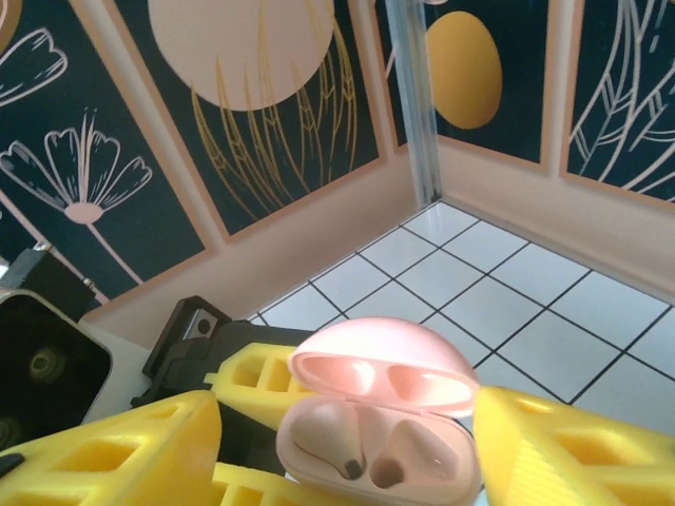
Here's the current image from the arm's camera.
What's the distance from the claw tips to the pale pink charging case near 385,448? 13 mm
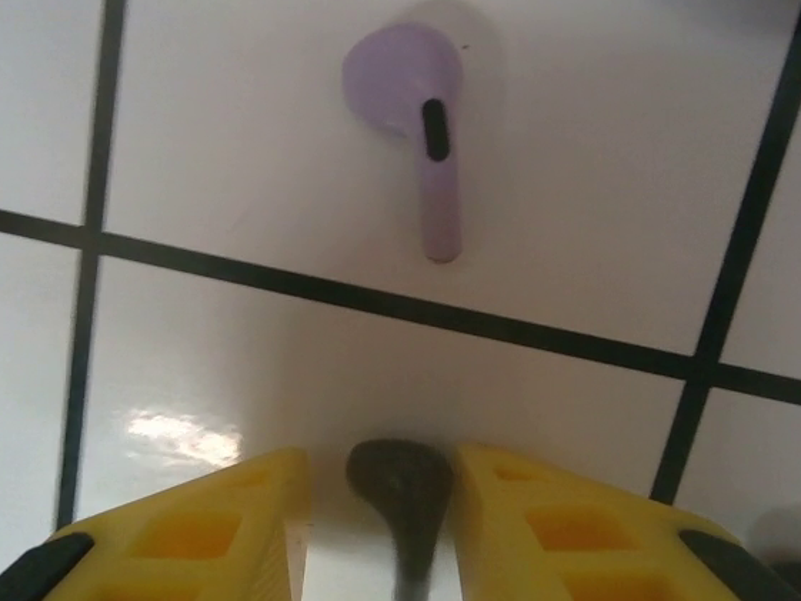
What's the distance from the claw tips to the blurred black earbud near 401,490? 5 mm
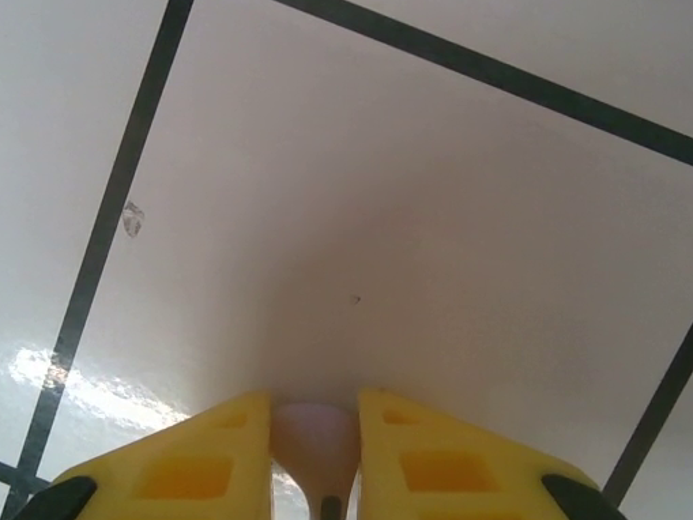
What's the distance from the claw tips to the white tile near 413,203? 41 mm
